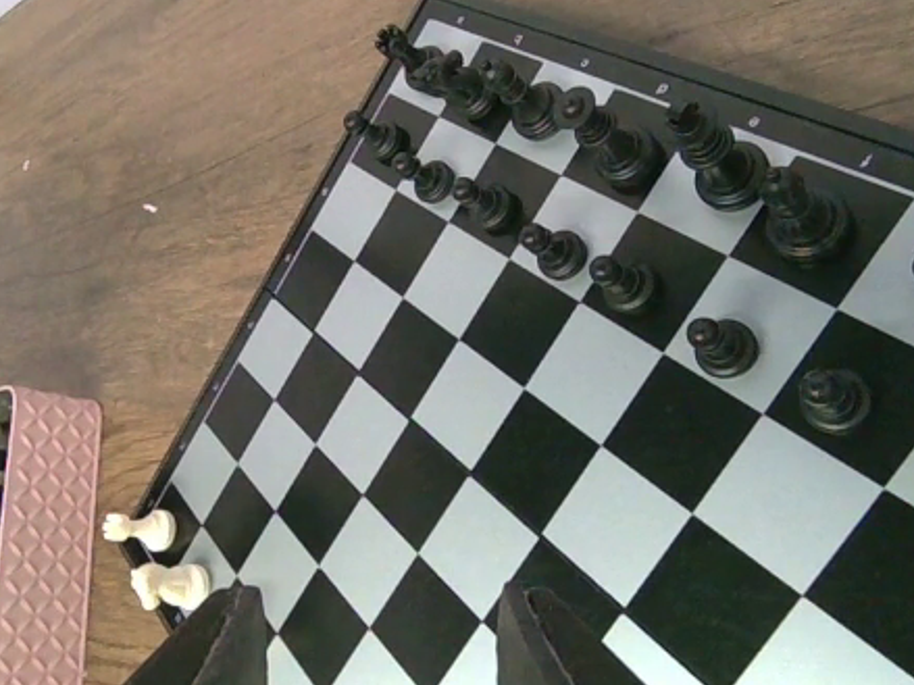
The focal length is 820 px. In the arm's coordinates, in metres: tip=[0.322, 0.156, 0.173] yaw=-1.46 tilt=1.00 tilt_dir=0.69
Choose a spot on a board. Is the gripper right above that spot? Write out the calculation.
Board: at (427, 425)
Spot straight below the gripper: (754, 637)
Error right in the picture: about -0.095 m
Error up in the picture: about 0.067 m
Picture right, in the arm's axes = (cos(yaw), sin(yaw)) = (cos(-1.46), sin(-1.46)) = (0.111, -0.994)
Picture up, in the arm's axes = (-sin(yaw), cos(yaw)) = (0.994, 0.111)
Move = error right * picture right + error up * picture up = -0.095 * (0.111, -0.994) + 0.067 * (0.994, 0.111) = (0.056, 0.102) m
Goal = tip + move = (0.322, 0.156) + (0.056, 0.102) = (0.378, 0.258) m
Length of the move = sqrt(0.056^2 + 0.102^2) = 0.116 m
Lined up (within 0.02 m)? 0.116 >= 0.02, so no
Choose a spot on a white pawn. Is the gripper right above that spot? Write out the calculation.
White pawn: at (184, 588)
Spot straight below the gripper: (754, 637)
Error right in the picture: about -0.209 m
Error up in the picture: about 0.017 m
Picture right, in the arm's axes = (cos(yaw), sin(yaw)) = (cos(-1.46), sin(-1.46)) = (0.111, -0.994)
Picture up, in the arm's axes = (-sin(yaw), cos(yaw)) = (0.994, 0.111)
Move = error right * picture right + error up * picture up = -0.209 * (0.111, -0.994) + 0.017 * (0.994, 0.111) = (-0.006, 0.210) m
Goal = tip + move = (0.322, 0.156) + (-0.006, 0.210) = (0.316, 0.366) m
Length of the move = sqrt((-0.006)^2 + 0.210^2) = 0.210 m
Lined up (within 0.02 m)? 0.210 >= 0.02, so no
